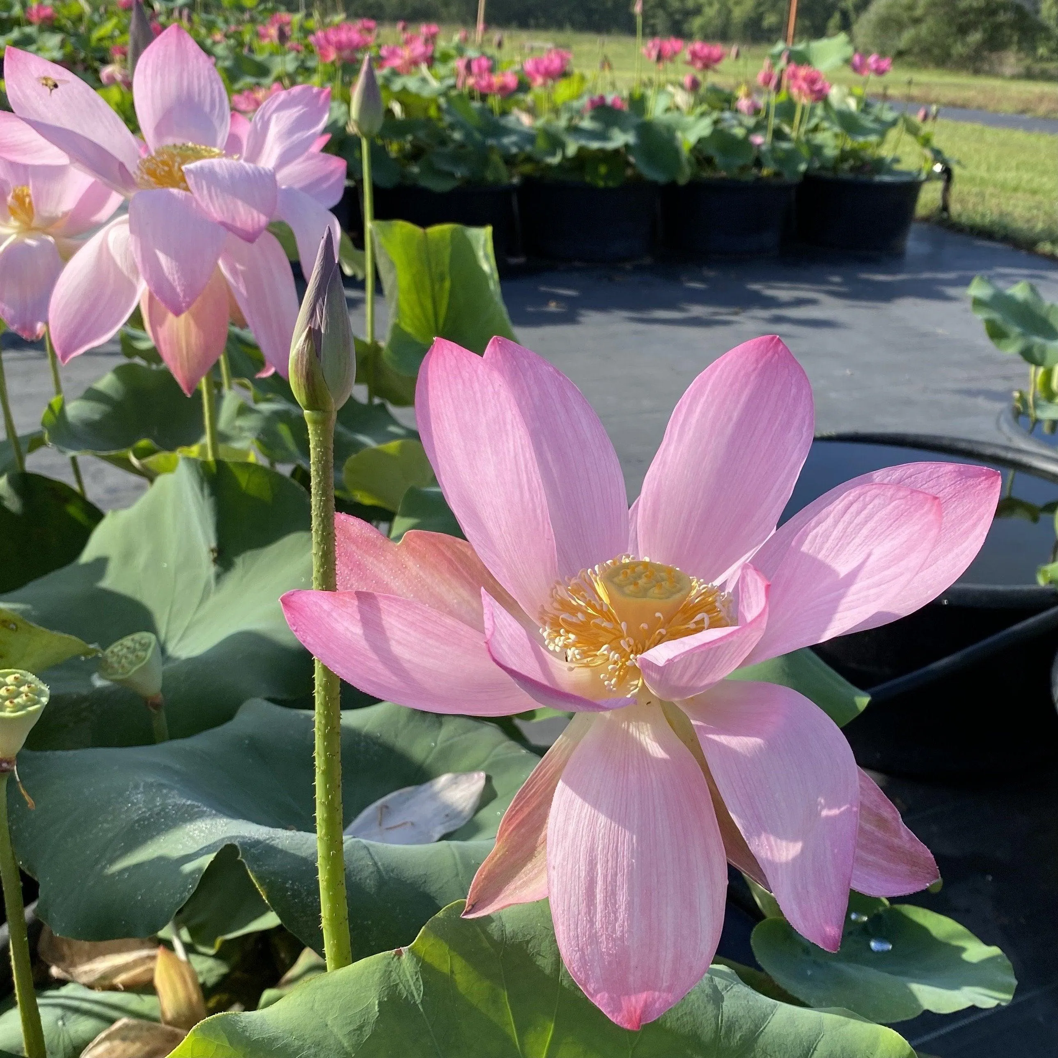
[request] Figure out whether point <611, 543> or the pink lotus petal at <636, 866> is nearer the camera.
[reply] The pink lotus petal at <636, 866>.
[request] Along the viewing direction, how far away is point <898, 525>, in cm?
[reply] 57.1 cm.
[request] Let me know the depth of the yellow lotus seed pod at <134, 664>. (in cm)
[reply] 81.8 cm.
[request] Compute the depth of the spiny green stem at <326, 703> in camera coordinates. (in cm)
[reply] 57.9 cm.
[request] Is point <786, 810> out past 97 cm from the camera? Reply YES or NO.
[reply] NO.
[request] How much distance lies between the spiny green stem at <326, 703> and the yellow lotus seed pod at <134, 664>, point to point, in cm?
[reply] 26.8 cm.
